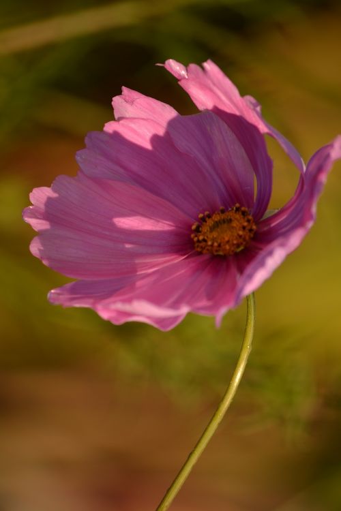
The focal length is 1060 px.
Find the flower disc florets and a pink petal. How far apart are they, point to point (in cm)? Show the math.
Flower disc florets: at (224, 231), depth ≈ 22.3 cm
Pink petal: at (159, 292), depth ≈ 20.3 cm
Gap in the image plane ≈ 1.8 cm
Depth gap = 22.3 − 20.3 = 2.0 cm
Total distance = √(gap in the image plane² + depth gap²) = √(1.8² + 2.0²) = 2.7 cm
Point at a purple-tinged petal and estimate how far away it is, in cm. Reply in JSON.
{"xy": [104, 227], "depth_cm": 21.8}
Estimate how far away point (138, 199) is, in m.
0.22
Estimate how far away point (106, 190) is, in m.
0.22
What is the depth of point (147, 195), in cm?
22.2
